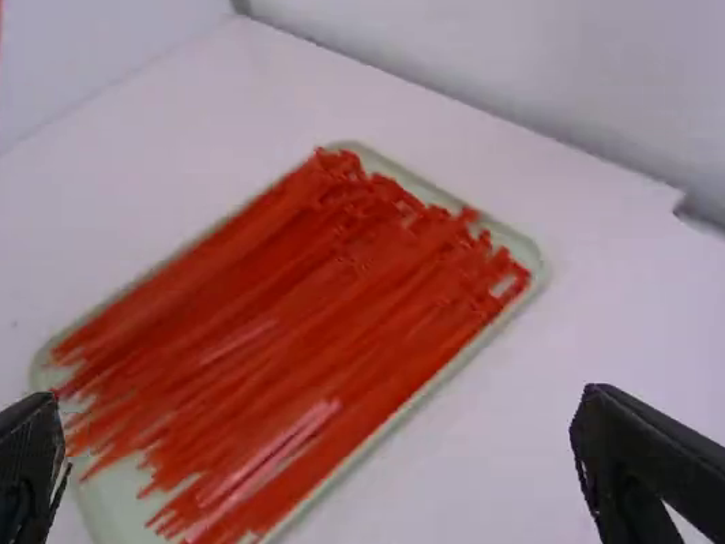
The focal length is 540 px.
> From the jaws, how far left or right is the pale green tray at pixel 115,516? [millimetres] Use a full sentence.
The lateral offset of the pale green tray at pixel 115,516 from the gripper fingertips is 138mm to the left.
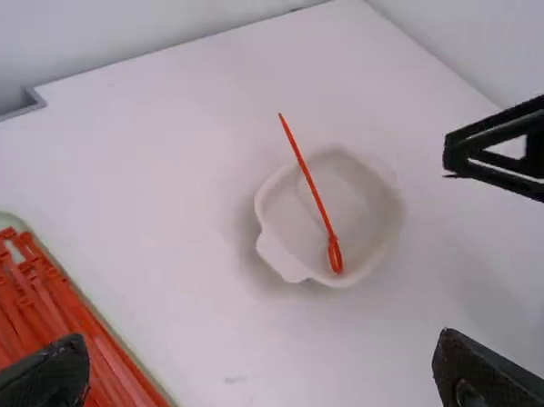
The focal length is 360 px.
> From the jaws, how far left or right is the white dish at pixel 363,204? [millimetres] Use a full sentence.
The lateral offset of the white dish at pixel 363,204 from the gripper fingertips is 133mm to the right.
